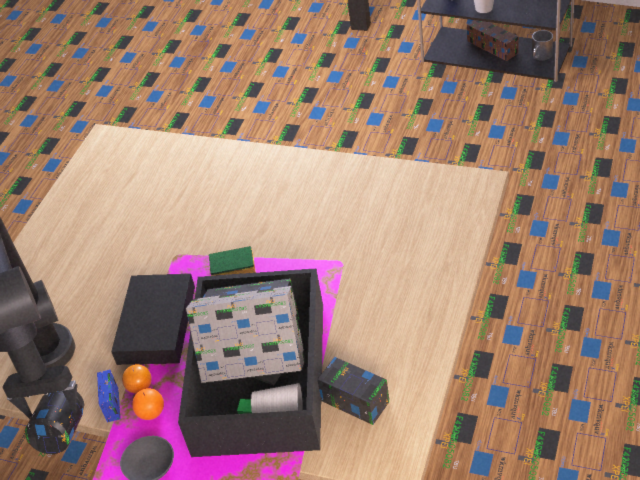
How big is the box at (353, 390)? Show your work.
Actual size ≈ 14.5 cm
Edge pixels: (321, 375), (386, 405)
Size in pixels = √((386 - 321)² + (405 - 375)²) = 72 px
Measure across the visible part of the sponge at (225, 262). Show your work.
Actual size ≈ 9.9 cm
Edge pixels: (210, 264), (253, 259)
Size in pixels = √((253 - 210)² + (264 - 259)²) = 43 px
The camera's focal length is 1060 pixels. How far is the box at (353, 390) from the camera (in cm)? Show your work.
Depth = focal length × actual size / size in pixels = 1060 × 14.5 / 72 = 213.5 cm
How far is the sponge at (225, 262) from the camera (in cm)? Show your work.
Depth = focal length × actual size / size in pixels = 1060 × 9.9 / 43 = 244.0 cm
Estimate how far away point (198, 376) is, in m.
2.185
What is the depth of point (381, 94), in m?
3.866
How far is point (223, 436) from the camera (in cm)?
206.5
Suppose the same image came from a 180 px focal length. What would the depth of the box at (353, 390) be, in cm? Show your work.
Depth = focal length × actual size / size in pixels = 180 × 14.5 / 72 = 36.2 cm
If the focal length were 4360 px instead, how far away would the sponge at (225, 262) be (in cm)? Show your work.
Depth = focal length × actual size / size in pixels = 4360 × 9.9 / 43 = 1003.8 cm
